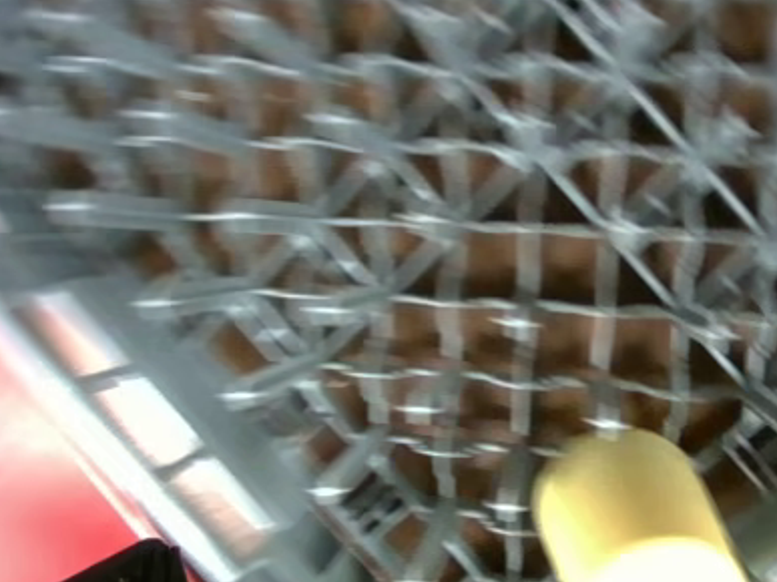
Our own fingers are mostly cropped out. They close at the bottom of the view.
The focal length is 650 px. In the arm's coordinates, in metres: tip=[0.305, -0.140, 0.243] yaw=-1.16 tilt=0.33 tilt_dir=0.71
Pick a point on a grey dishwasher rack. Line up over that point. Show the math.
Grey dishwasher rack: pixel (450, 277)
Where the gripper would land: (536, 352)
Error right in the image: about -0.045 m
Error up in the image: about 0.038 m
Image right, in the arm's axes = (cos(yaw), sin(yaw)) = (cos(-1.16), sin(-1.16)) = (0.399, -0.917)
Image up, in the arm's axes = (-sin(yaw), cos(yaw)) = (0.917, 0.399)
Move = error right * image right + error up * image up = -0.045 * (0.399, -0.917) + 0.038 * (0.917, 0.399) = (0.017, 0.056) m
Target = tip + move = (0.305, -0.140) + (0.017, 0.056) = (0.322, -0.084) m
Length of the move = sqrt(0.017^2 + 0.056^2) = 0.059 m
Lined up to begin with (within 0.02 m)? 0.059 >= 0.02, so no
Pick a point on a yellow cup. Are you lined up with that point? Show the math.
Yellow cup: pixel (641, 558)
Where the gripper would land: (536, 352)
Error right in the image: about 0.040 m
Error up in the image: about -0.056 m
Image right, in the arm's axes = (cos(yaw), sin(yaw)) = (cos(-1.16), sin(-1.16)) = (0.399, -0.917)
Image up, in the arm's axes = (-sin(yaw), cos(yaw)) = (0.917, 0.399)
Move = error right * image right + error up * image up = 0.040 * (0.399, -0.917) + (-0.056) * (0.917, 0.399) = (-0.035, -0.059) m
Target = tip + move = (0.305, -0.140) + (-0.035, -0.059) = (0.270, -0.199) m
Length of the move = sqrt((-0.035)^2 + (-0.059)^2) = 0.069 m
Lined up (within 0.02 m)? 0.069 >= 0.02, so no
